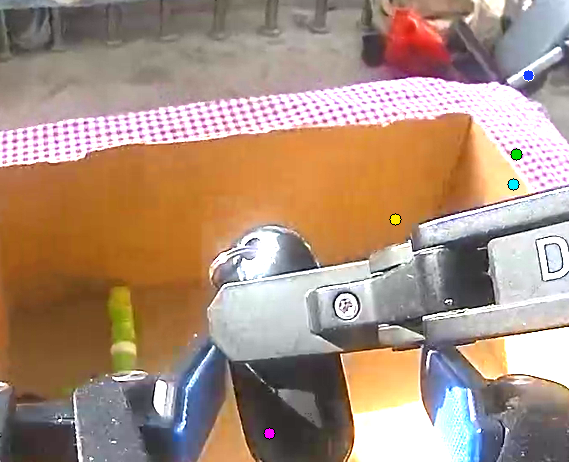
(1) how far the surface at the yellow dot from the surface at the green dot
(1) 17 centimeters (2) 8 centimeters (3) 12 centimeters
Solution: 1
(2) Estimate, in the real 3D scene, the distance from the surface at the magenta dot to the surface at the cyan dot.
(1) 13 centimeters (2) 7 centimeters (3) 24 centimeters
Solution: 3
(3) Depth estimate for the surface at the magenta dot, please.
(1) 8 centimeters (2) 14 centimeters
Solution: 2
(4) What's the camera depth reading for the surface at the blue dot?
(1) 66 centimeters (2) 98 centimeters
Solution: 2
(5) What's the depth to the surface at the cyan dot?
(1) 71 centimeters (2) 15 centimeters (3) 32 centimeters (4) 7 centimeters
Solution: 3
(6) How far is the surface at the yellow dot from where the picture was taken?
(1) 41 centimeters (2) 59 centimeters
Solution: 1
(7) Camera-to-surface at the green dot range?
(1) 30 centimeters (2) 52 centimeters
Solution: 2
